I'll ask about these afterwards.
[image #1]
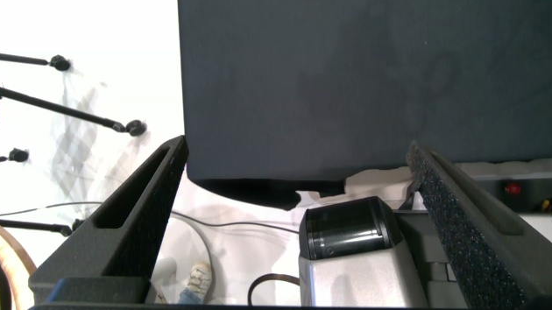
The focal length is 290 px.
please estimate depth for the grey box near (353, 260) It's about 22.9 centimeters away.
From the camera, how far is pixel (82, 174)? Approximately 162.1 centimeters.
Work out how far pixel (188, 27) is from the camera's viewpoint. Roughly 45.4 centimeters.
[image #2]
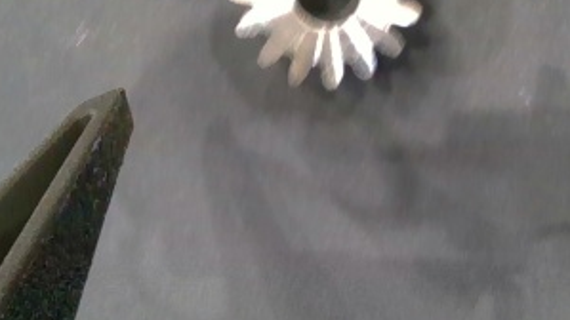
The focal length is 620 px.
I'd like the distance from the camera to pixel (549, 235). Somewhere near 18.7 centimeters.
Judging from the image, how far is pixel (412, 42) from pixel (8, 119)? Somewhere around 11.3 centimeters.
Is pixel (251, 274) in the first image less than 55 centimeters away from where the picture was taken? nope
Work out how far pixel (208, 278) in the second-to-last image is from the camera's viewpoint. The depth is 125.0 centimeters.
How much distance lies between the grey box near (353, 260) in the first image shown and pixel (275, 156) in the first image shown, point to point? roughly 19.9 centimeters
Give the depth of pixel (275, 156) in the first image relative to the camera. Maybe 39.9 centimeters.
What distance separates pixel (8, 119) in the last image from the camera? Maybe 17.4 centimeters.
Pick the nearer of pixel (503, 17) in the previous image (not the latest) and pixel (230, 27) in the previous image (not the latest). Pixel (503, 17) in the previous image (not the latest), by the look of it.
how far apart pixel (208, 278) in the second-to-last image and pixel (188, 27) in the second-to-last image Approximately 110.5 centimeters.
